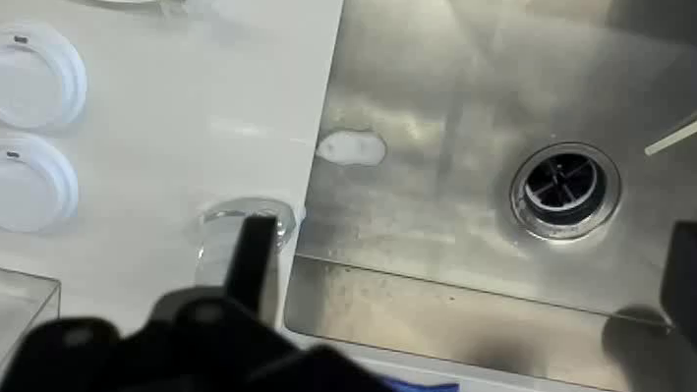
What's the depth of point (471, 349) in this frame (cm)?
74.6 cm
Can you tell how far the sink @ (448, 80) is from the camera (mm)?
731 mm
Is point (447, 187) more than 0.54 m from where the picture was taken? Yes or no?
yes
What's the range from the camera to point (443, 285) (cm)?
84.2 cm
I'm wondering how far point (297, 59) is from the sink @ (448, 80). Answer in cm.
22.1 cm
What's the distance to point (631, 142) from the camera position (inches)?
30.0 in
